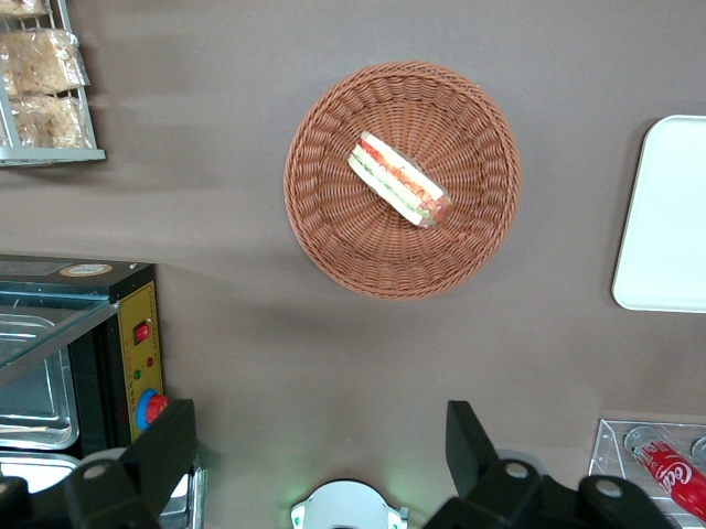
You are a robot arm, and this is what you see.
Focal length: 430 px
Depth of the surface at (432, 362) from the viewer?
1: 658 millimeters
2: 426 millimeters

1

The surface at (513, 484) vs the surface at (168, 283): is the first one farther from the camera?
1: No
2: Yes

1

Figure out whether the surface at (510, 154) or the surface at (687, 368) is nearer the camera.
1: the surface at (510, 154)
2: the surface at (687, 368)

1

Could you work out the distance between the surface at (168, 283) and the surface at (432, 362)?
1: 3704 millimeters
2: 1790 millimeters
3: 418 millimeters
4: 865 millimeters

3

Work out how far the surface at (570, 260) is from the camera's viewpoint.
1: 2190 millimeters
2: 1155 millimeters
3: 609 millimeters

3

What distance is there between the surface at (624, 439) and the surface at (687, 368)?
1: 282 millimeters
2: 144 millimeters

2

